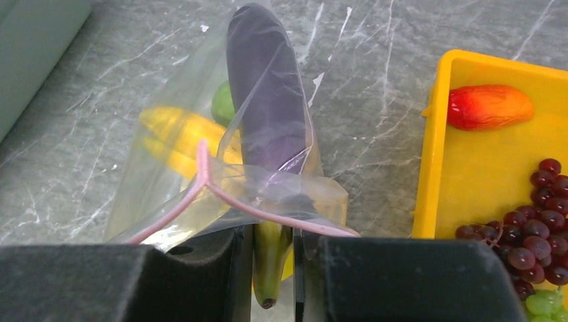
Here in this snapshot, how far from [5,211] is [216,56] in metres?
0.32

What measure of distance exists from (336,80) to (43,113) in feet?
1.27

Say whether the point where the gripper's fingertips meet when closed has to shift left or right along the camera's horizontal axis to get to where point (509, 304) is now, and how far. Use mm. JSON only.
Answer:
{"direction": "right", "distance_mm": 29}

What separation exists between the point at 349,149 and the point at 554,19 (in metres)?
0.35

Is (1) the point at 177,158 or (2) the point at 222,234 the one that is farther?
(1) the point at 177,158

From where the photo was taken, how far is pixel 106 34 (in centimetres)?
40.4

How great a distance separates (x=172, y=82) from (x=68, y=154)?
0.517 ft

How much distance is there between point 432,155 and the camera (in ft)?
0.98

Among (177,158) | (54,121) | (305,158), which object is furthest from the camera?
(54,121)

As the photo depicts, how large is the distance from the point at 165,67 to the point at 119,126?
3.86 inches

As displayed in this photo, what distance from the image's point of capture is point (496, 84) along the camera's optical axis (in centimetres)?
33.7

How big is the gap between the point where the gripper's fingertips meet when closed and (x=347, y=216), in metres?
0.21

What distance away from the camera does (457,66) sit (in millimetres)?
331

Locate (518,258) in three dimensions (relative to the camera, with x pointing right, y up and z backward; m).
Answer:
(0.213, -0.091, -0.266)

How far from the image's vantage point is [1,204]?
347 mm

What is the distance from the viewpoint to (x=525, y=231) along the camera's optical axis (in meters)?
0.29

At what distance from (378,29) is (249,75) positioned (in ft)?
1.03

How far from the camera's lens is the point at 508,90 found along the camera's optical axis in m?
0.33

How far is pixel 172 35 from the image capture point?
40.3 cm

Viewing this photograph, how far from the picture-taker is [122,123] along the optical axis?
37.2 cm

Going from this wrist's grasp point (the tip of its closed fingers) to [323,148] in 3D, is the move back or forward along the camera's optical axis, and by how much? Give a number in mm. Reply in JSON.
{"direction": "forward", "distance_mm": 213}

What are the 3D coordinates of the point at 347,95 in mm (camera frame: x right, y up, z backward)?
(76, 84, -379)

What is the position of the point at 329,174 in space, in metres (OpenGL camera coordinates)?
(0.049, -0.017, -0.354)

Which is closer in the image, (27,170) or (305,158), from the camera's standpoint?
(305,158)

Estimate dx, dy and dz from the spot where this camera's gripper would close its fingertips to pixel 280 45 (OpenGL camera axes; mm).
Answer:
(1, 85, -20)

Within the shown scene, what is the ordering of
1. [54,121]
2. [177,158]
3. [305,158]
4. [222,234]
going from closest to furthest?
[222,234] → [305,158] → [177,158] → [54,121]
